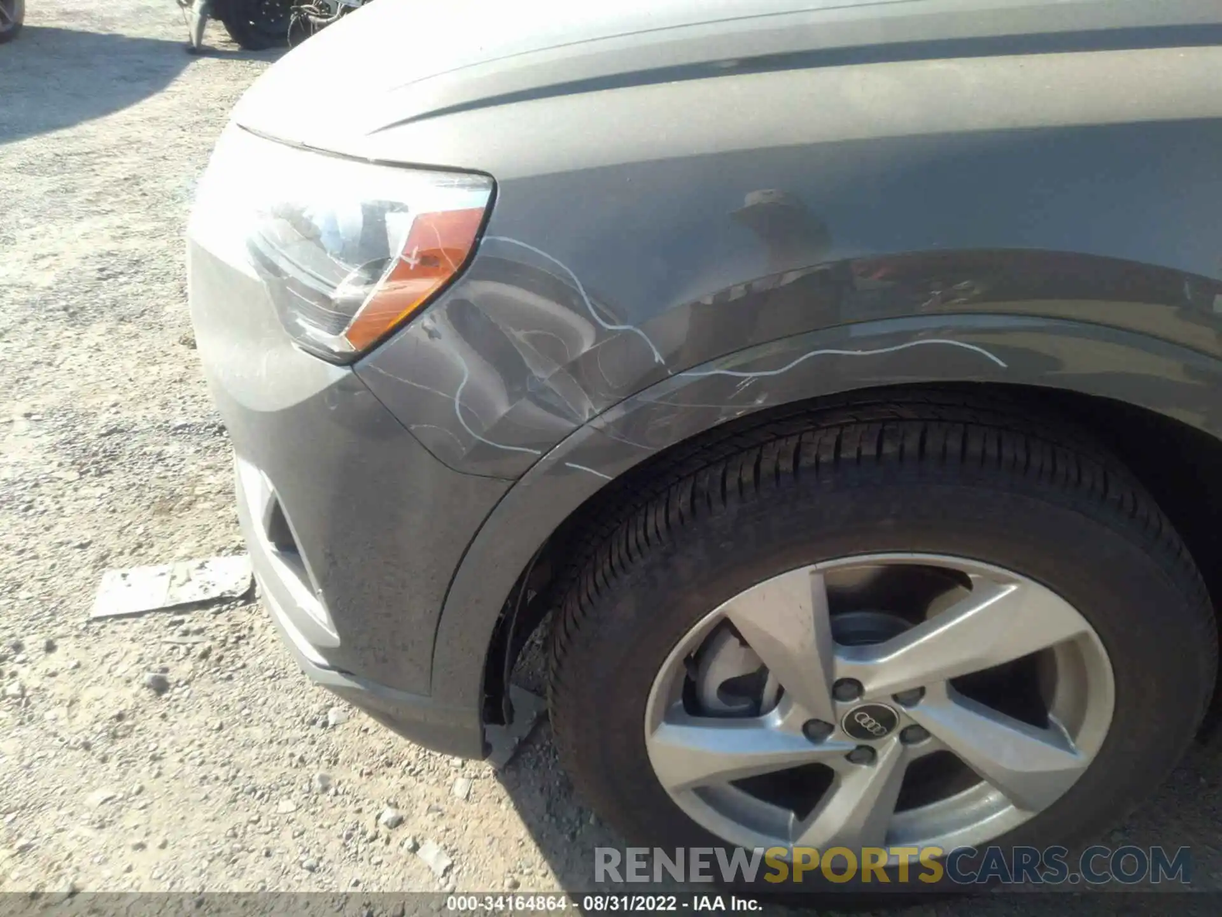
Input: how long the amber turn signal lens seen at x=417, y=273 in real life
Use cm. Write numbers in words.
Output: Nineteen centimetres.
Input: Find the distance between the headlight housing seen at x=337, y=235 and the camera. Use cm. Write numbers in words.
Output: One hundred thirty-one centimetres.
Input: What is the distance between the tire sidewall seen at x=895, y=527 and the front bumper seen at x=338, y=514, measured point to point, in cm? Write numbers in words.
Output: Sixty-one centimetres.
